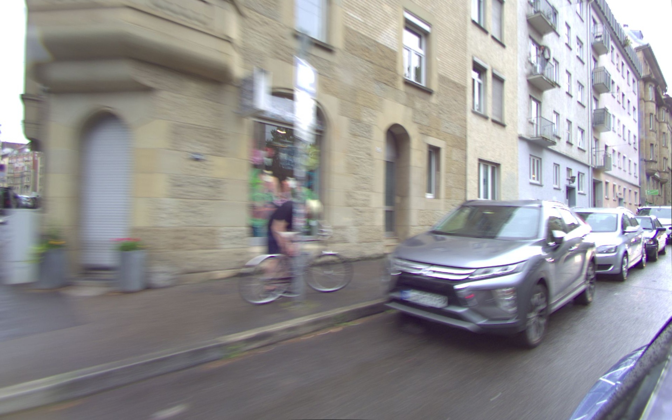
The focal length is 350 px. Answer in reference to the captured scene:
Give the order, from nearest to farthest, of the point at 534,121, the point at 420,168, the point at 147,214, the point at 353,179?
the point at 147,214 → the point at 353,179 → the point at 420,168 → the point at 534,121

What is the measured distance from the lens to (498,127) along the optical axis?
45.2 feet

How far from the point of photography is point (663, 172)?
46.1 meters

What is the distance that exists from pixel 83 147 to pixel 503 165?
13.8 metres

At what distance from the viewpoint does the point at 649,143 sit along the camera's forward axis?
38.3 meters

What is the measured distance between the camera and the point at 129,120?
18.5ft

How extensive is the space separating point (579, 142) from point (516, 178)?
965 cm

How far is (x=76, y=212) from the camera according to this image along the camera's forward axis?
19.3 ft

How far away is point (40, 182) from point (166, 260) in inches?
95.1

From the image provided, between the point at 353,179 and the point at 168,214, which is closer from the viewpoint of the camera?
the point at 168,214

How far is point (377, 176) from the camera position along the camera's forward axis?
9031 millimetres

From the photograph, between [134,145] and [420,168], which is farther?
[420,168]

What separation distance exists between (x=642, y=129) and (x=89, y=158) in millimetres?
47215

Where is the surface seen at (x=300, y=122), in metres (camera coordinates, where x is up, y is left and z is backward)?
(1.08, 0.41, -4.67)

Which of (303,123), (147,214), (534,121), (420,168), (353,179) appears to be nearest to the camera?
(303,123)

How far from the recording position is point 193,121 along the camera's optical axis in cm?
600

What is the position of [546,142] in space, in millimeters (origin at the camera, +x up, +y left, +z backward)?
(2968, -10418, -16807)

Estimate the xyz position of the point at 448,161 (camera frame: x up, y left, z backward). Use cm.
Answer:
(141, -379, -1129)

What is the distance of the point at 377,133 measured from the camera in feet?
29.7

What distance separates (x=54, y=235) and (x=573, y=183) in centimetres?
2336

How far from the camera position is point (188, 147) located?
593cm

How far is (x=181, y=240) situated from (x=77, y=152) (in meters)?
2.28

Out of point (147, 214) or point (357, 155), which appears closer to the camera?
point (147, 214)
